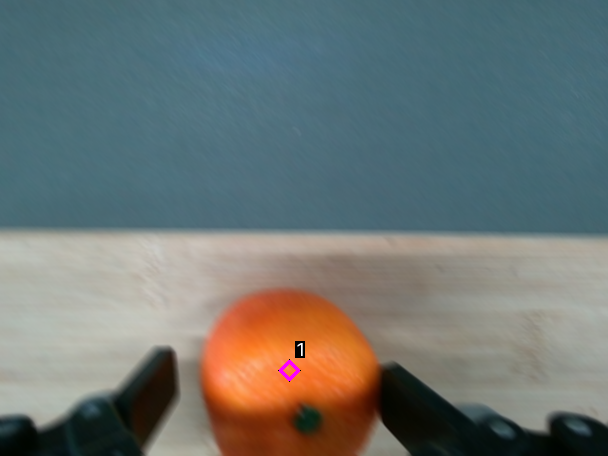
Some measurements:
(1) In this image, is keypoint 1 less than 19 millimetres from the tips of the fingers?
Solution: no
